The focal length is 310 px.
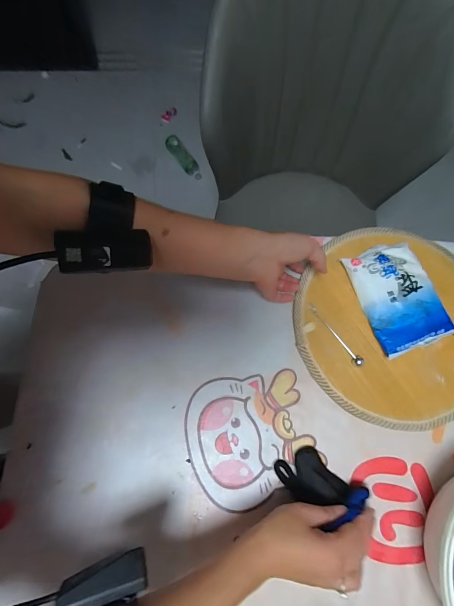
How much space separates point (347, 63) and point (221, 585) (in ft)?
3.028

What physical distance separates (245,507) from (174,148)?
128.2cm

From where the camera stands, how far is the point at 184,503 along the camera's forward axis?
1.253 ft

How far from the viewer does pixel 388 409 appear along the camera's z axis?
40.5cm

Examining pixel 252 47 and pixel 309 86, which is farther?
pixel 309 86

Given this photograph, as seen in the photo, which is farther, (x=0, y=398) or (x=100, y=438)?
(x=0, y=398)

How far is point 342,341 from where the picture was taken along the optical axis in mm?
427

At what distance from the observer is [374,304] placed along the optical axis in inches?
16.48

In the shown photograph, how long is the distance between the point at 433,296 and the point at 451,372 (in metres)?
0.108

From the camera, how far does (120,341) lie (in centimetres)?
43.3

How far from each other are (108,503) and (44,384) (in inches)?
6.82

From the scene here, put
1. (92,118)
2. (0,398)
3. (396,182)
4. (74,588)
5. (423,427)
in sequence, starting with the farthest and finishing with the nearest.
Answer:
1. (92,118)
2. (396,182)
3. (0,398)
4. (423,427)
5. (74,588)

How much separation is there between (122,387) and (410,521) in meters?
0.407

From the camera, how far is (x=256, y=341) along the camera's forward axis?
0.438m

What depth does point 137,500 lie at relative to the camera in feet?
1.263

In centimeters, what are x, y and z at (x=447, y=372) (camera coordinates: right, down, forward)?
(30.6, 9.9, 41.8)

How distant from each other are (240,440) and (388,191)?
692 millimetres

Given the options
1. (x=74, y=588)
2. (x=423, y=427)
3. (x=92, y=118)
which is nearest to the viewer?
(x=74, y=588)

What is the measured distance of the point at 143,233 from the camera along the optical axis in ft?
0.874

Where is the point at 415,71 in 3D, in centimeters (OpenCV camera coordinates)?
(37.2, -44.9, 62.1)

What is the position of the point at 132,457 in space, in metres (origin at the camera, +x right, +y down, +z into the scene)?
(-0.122, 0.202, 0.402)

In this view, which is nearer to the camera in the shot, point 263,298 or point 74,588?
point 74,588

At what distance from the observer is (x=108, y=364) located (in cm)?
42.8
